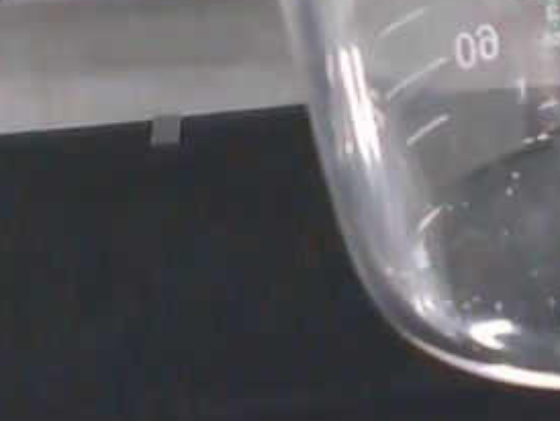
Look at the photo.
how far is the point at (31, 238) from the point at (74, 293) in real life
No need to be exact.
7 cm

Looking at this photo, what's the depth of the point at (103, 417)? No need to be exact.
53 cm

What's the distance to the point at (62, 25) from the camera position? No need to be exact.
93 cm

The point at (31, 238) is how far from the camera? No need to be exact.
67 cm

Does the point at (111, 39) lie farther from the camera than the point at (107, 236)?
yep

